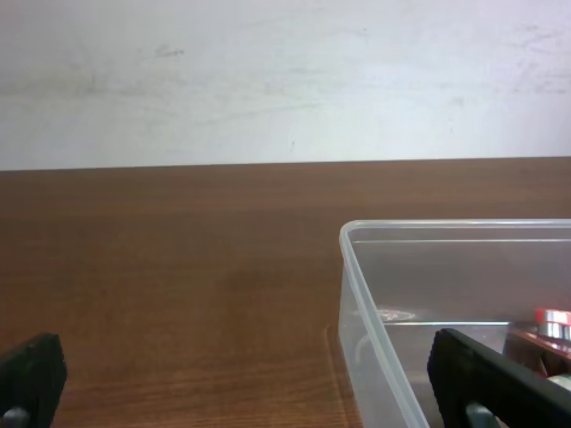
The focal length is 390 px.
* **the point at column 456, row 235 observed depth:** 29.7 cm
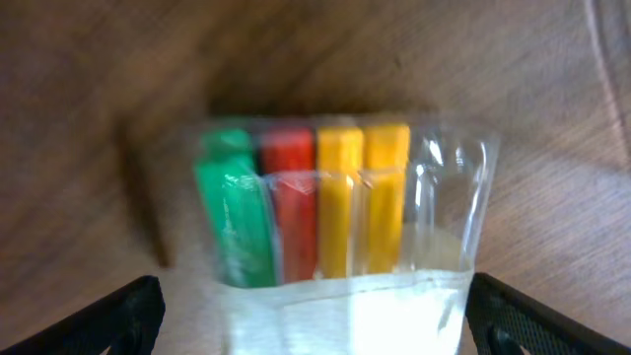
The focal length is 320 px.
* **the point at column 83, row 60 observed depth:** 7.8 cm
